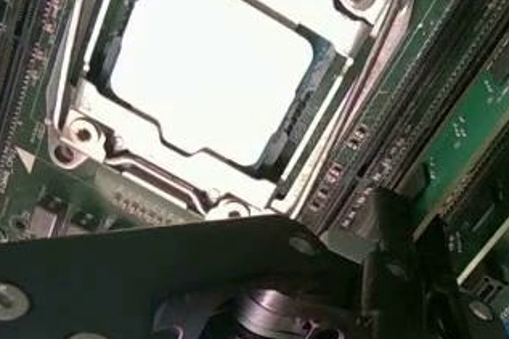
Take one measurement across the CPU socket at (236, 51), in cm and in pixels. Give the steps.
Physical size ≈ 7.8 cm
Edges: (73, 5), (373, 91)
Apparent size = √((373 - 73)² + (91 - 5)²) = 312 px
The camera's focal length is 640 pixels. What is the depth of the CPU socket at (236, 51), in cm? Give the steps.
Distance from the camera = focal length · physical size / apparent size = 640 · 7.8 / 312 = 16.0 cm
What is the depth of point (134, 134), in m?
0.171
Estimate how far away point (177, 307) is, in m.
0.094
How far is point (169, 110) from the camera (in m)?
0.166
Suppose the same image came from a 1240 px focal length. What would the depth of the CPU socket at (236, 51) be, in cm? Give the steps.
Distance from the camera = focal length · physical size / apparent size = 1240 · 7.8 / 312 = 31.0 cm
